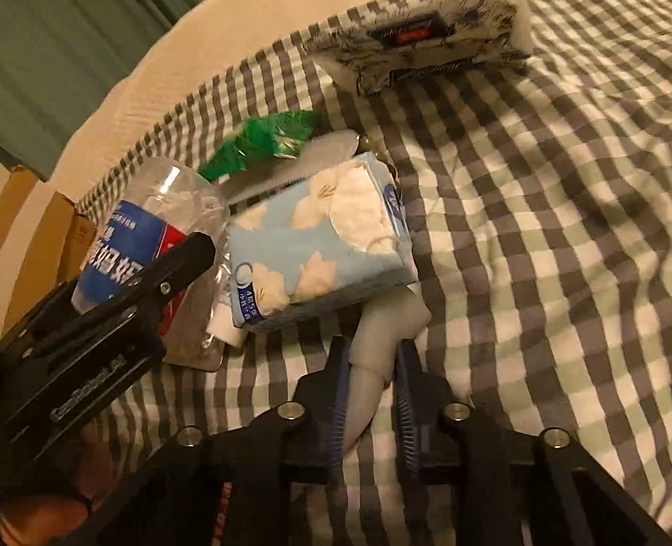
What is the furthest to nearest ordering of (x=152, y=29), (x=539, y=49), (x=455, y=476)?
(x=152, y=29), (x=539, y=49), (x=455, y=476)

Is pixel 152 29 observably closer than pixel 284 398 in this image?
No

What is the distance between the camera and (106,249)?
127 millimetres

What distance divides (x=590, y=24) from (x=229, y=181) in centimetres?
27.0

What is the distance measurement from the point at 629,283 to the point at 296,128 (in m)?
0.178

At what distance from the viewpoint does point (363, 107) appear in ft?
0.609

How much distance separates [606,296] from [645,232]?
32 mm

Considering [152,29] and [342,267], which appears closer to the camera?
[342,267]

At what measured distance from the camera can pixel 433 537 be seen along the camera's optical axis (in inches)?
3.13

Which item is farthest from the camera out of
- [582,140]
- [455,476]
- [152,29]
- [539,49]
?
[152,29]

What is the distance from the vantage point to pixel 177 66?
336mm

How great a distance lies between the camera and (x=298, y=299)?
0.111m

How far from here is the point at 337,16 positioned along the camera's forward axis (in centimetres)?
22.9

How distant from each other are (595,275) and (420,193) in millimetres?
82

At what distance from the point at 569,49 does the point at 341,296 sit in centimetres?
20.3

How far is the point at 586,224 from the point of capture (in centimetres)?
9.8

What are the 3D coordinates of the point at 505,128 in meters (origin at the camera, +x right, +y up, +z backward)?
(0.079, 0.069, -0.131)

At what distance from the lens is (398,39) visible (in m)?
0.137

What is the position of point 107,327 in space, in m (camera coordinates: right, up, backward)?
(-0.074, -0.018, -0.087)

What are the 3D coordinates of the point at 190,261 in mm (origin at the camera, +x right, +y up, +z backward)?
(-60, 4, -127)

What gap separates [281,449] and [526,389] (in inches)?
2.73

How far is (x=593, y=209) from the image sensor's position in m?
0.096
